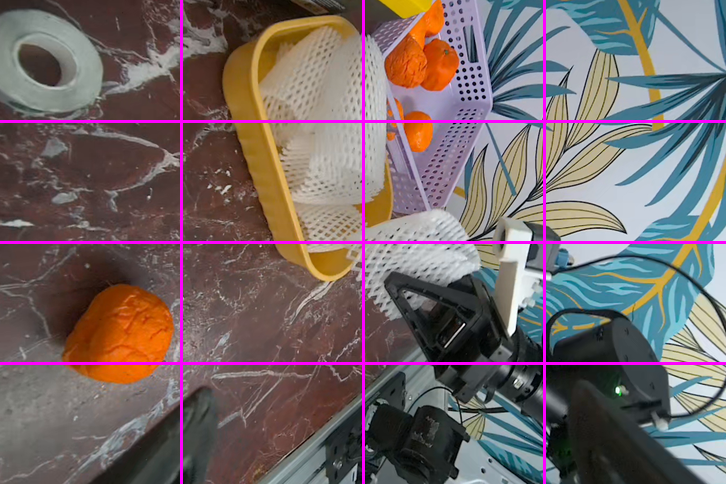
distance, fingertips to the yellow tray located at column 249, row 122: 276 mm.
